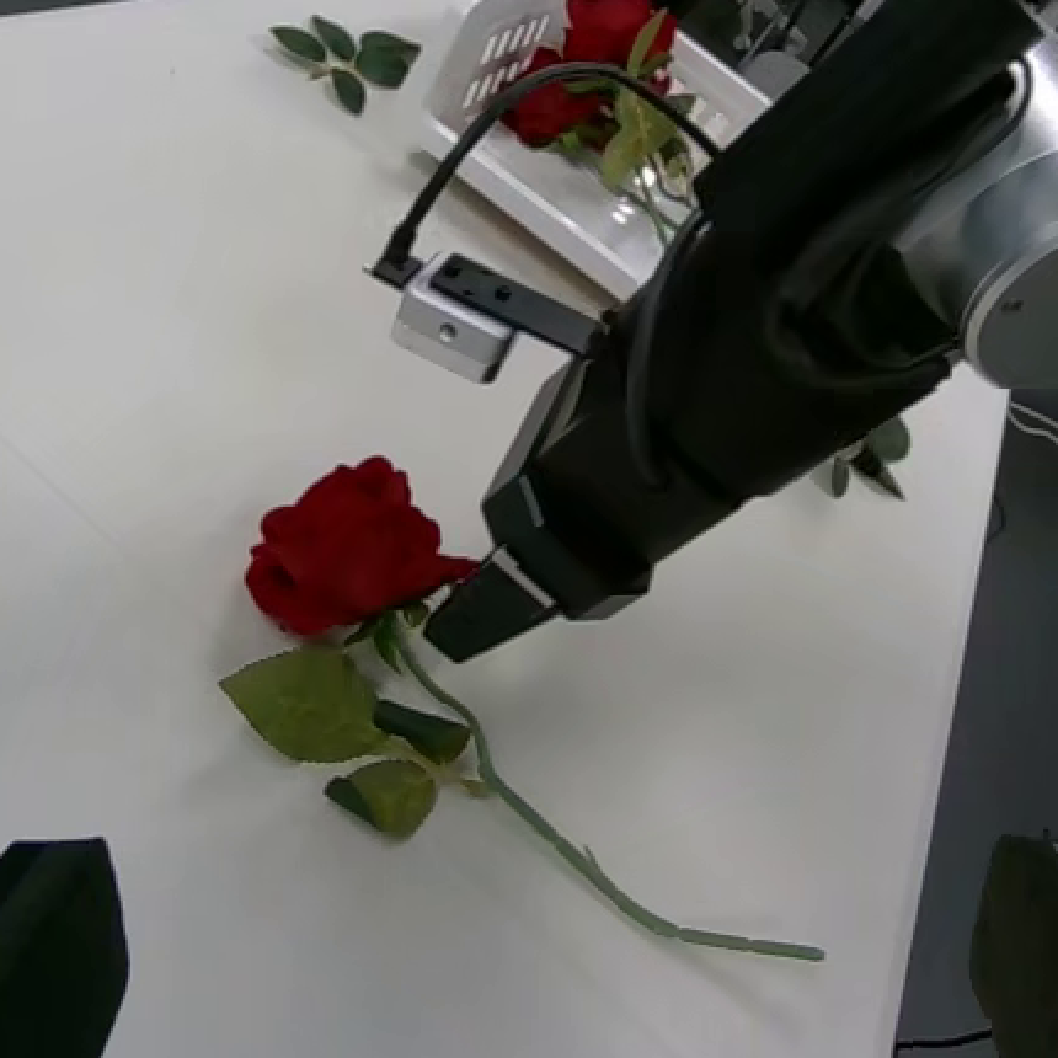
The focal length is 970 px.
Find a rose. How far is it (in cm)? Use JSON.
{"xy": [350, 544], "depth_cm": 39.6}
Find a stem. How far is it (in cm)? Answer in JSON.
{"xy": [581, 862], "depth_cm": 41.0}
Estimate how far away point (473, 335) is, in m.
0.34
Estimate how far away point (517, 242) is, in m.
0.71
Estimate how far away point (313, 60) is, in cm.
72.4
